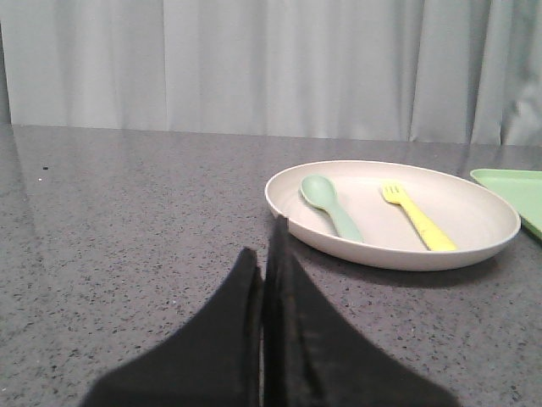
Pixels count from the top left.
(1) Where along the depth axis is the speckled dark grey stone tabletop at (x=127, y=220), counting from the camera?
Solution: That's 39.6 cm.
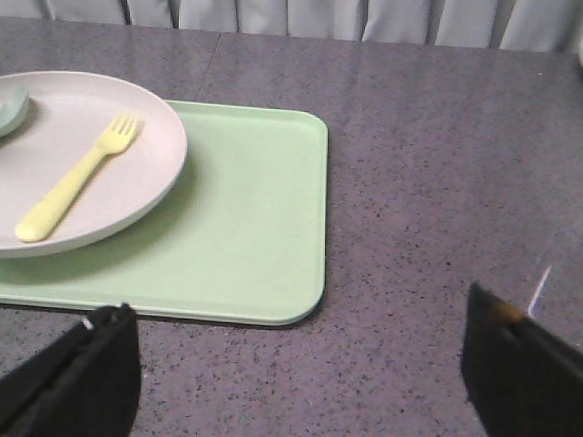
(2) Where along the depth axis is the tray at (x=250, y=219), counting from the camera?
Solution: That's 42.1 cm.
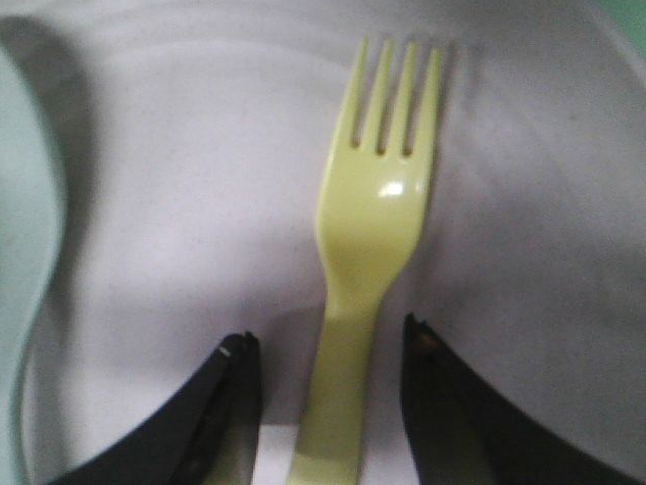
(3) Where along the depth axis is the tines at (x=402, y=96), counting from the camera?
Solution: That's 11.4 cm.
